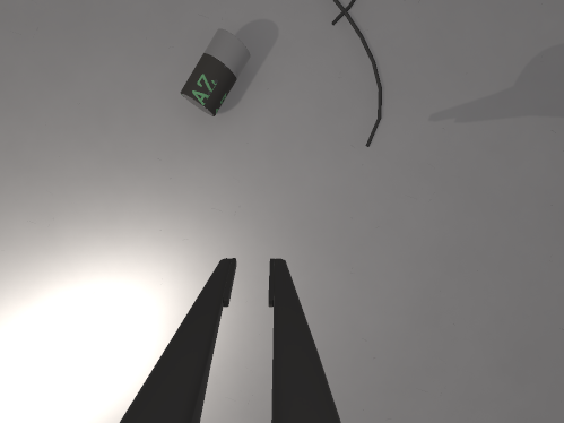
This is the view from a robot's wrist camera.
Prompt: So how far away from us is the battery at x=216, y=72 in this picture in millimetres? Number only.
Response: 218

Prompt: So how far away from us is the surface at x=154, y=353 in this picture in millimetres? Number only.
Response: 257

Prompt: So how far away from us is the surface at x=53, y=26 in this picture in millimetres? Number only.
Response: 254

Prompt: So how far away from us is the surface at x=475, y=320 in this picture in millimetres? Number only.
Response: 245

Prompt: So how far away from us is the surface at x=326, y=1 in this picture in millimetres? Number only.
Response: 244

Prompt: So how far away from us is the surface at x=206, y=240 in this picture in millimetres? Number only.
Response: 253

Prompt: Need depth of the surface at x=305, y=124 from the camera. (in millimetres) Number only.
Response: 247

